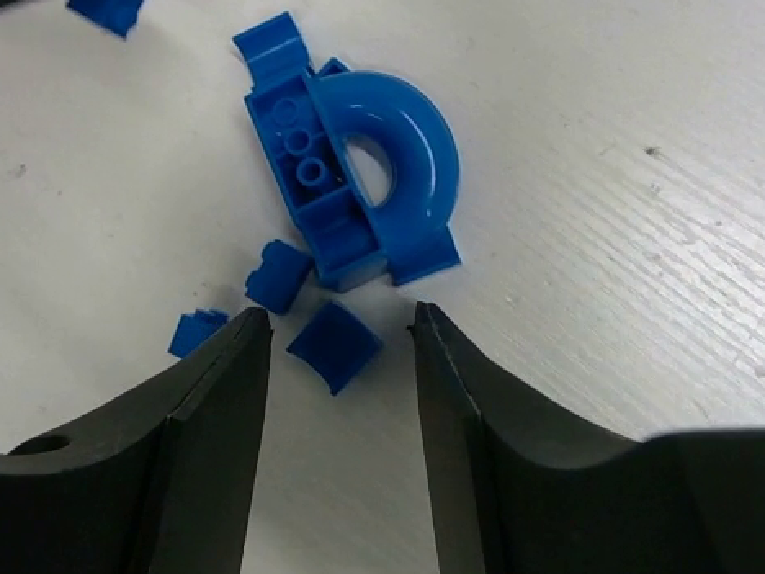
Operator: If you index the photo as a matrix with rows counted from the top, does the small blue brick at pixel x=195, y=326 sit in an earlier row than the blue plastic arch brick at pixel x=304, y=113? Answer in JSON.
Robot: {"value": "no"}
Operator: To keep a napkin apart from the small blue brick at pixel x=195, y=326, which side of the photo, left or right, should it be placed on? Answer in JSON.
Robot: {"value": "right"}
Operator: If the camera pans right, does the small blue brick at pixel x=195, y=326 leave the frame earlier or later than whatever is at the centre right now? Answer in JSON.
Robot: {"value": "earlier"}
